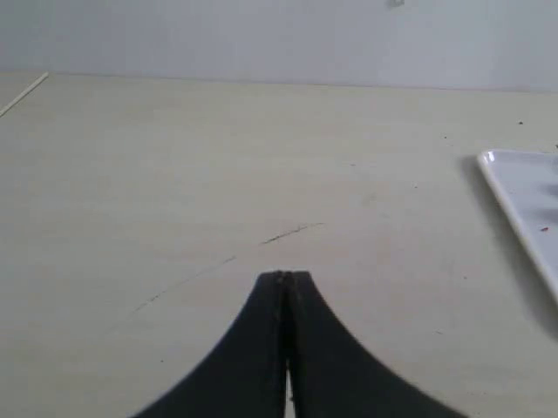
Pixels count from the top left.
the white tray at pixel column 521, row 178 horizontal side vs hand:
right
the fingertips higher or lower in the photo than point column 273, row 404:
higher
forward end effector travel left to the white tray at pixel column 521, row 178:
34 centimetres
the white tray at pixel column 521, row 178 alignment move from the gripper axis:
right 26 centimetres, then down 8 centimetres
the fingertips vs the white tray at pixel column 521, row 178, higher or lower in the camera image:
lower
